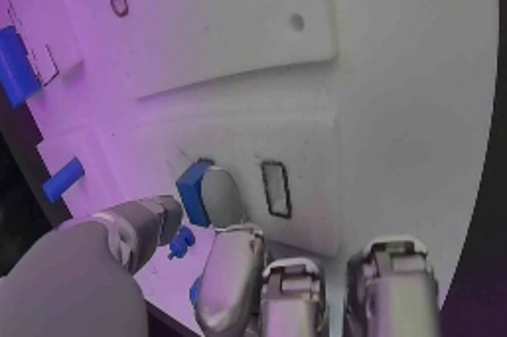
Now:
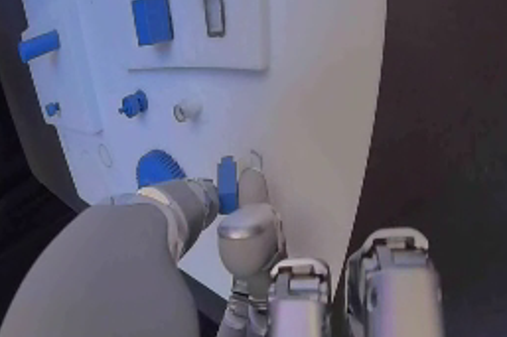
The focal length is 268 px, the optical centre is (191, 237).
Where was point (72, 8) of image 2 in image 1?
[91, 139]
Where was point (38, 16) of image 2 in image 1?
[53, 137]
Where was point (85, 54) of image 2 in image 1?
[115, 182]
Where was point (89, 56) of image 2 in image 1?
[120, 184]
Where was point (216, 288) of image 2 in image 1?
out of view
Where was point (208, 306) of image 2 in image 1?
out of view
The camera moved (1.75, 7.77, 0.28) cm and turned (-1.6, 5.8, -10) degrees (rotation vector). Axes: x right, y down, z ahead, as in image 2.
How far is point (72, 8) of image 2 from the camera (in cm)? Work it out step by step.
Same point in image 1: (91, 139)
Lens distortion: too large to triangulate
Depth by eye ~ 19.0 cm
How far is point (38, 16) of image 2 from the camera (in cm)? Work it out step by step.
Same point in image 1: (53, 137)
Lens distortion: too large to triangulate
Depth by eye ~ 24.3 cm
